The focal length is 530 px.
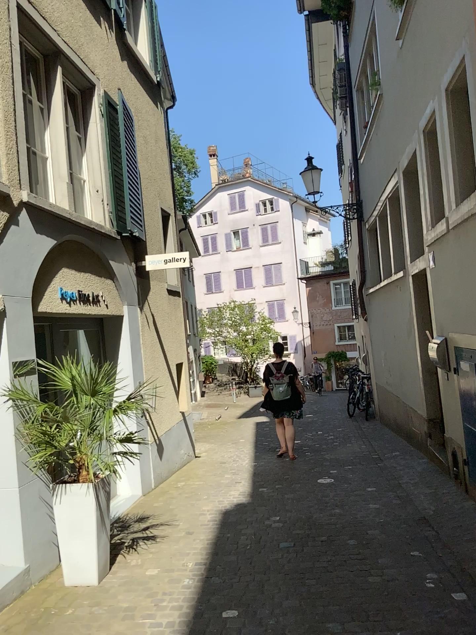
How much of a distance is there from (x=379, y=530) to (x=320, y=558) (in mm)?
701

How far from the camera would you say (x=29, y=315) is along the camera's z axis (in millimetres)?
3955

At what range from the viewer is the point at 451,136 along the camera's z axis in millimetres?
4293

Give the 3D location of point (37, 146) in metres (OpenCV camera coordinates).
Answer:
(-1.67, -1.40, 4.38)

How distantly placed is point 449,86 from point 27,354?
394cm

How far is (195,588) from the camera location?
11.2ft

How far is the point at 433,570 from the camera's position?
3.42 m

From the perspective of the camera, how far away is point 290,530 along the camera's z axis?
14.3 ft

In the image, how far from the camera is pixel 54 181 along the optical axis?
183 inches

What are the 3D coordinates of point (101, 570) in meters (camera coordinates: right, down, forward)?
(-0.96, 1.77, 3.68)

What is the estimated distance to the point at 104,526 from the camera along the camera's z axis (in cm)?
377

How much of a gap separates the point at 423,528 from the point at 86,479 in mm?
2630

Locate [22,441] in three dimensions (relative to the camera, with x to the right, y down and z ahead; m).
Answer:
(-1.55, 0.90, 3.78)

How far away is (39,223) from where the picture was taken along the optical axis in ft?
14.0

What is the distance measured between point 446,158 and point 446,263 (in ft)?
2.91

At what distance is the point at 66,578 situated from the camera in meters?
3.70
